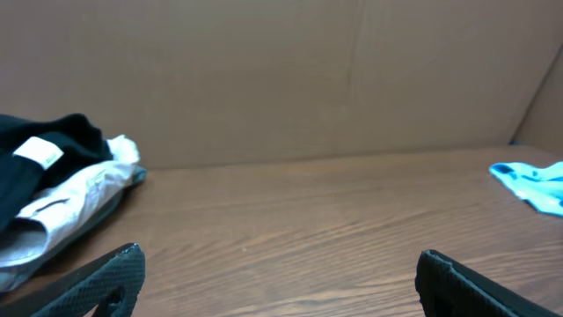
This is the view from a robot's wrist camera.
Relative to my fingertips, how far to the side is the white garment at pixel (65, 205)? Tell me briefly.
Roughly 23.7 cm left for the white garment at pixel (65, 205).
For this image, determine the depth of the white garment at pixel (65, 205). Tell me briefly.
About 30.9 cm from the camera.
